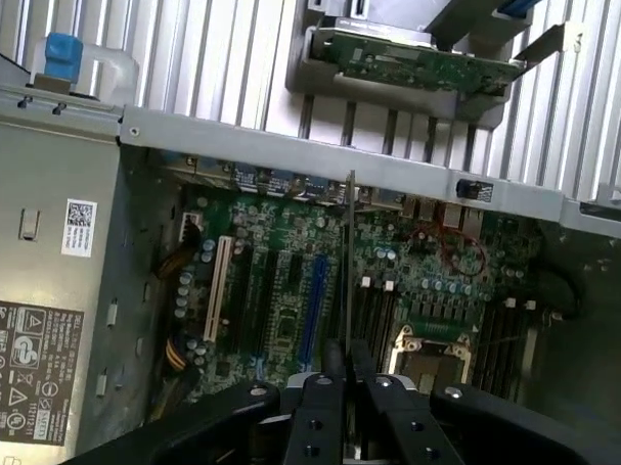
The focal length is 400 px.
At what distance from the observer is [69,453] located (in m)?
0.187

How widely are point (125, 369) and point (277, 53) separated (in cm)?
28.3

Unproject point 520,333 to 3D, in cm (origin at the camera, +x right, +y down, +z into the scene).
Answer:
(19.9, 9.6, 37.6)

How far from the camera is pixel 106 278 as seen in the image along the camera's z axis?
19.5cm

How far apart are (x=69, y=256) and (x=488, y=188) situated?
0.208 m

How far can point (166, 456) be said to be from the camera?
0.078 meters

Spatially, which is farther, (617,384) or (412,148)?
(412,148)

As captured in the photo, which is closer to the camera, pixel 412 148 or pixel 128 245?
pixel 128 245

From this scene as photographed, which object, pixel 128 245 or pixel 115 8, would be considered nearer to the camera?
pixel 128 245

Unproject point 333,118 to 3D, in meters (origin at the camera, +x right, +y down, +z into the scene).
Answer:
(0.021, -0.105, 0.370)

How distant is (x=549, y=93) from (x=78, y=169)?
42.1 centimetres

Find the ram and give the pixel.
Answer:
(350,246)

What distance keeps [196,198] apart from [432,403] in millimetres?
275

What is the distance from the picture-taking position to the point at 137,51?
1.123 ft

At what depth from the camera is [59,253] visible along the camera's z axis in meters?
0.183

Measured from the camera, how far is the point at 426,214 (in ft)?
1.135

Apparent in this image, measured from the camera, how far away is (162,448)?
79 mm

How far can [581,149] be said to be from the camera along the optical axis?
40.4 cm
